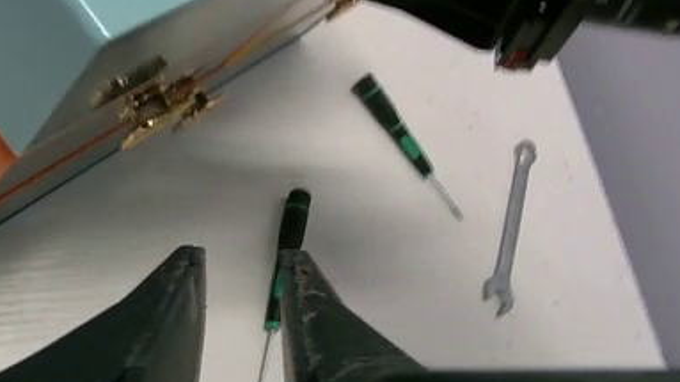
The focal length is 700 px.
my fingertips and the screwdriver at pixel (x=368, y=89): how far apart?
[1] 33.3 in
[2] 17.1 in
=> [2]
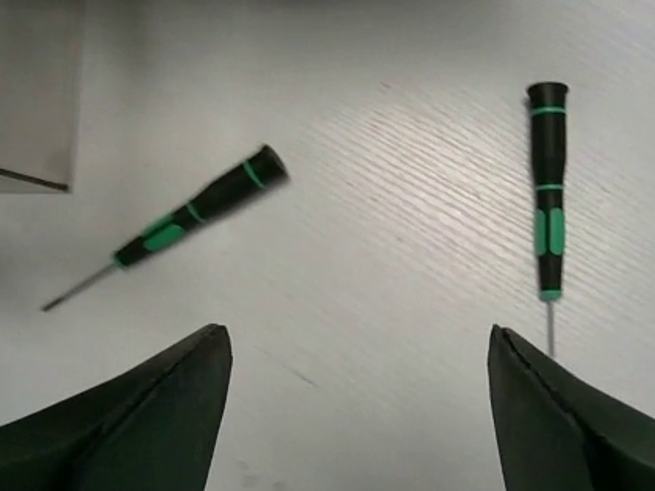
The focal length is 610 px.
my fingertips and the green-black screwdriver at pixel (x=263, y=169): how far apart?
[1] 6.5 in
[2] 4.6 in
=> [1]
